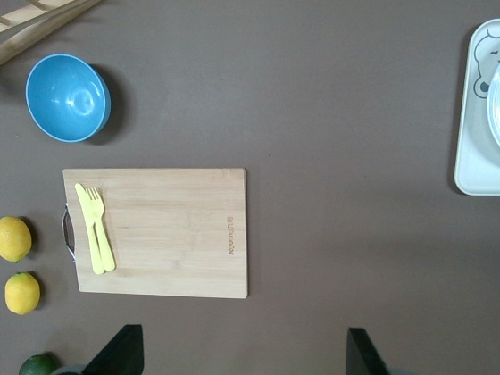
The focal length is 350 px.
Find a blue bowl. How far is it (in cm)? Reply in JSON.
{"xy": [69, 101], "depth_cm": 58.4}
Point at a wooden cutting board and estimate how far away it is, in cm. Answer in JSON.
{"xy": [176, 221], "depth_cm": 62.0}
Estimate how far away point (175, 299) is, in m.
0.667
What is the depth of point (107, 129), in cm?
60.6
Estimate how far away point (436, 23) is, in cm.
52.9
